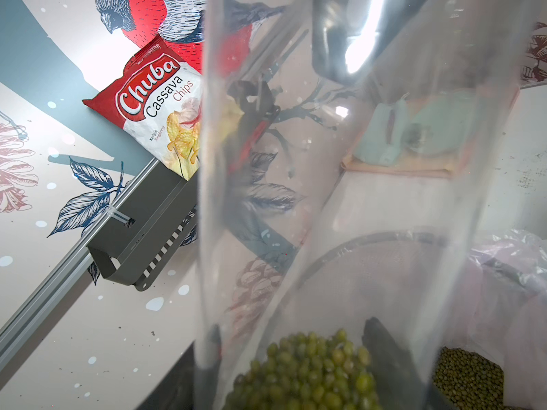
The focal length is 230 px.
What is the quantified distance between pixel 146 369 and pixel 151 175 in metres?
0.409

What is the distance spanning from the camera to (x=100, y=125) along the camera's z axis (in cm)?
45.7

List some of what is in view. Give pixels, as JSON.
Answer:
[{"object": "tube", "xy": [352, 213]}]

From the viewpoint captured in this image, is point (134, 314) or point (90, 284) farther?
point (134, 314)

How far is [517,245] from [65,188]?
2.021ft

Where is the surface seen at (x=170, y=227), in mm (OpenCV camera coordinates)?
(-160, 33, 374)

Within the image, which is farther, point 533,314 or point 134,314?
point 134,314

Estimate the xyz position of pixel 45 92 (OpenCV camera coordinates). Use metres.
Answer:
(-0.386, -0.181, 0.417)

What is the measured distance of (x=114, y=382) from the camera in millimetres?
510

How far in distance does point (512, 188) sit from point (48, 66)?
0.832 meters

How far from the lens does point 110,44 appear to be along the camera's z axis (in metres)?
0.449

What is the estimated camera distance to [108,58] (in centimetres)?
45.1

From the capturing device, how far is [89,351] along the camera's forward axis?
484 millimetres

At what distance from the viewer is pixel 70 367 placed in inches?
18.57

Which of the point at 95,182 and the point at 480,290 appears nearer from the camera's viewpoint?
the point at 480,290

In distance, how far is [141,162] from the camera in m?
0.497

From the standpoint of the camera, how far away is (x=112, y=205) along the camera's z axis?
43.6cm

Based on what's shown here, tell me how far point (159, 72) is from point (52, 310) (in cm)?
42.0
